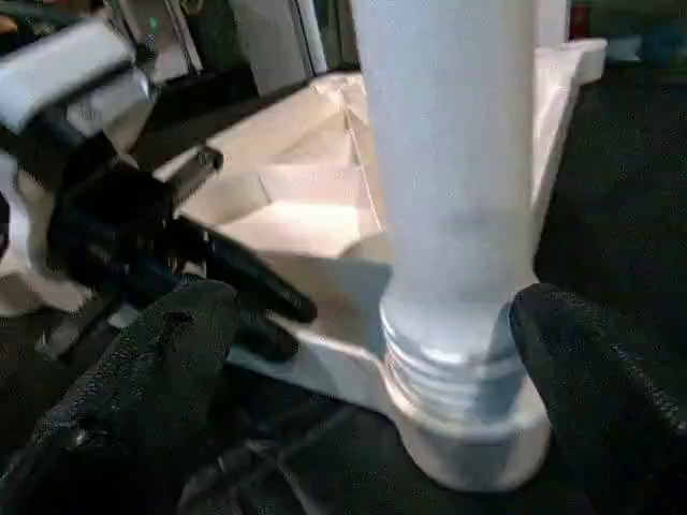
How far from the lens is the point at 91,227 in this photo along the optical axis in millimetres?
185

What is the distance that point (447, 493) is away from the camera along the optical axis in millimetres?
146

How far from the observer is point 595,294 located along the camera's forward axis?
214mm

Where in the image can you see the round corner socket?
(472,441)

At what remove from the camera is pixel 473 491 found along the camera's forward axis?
5.66 inches
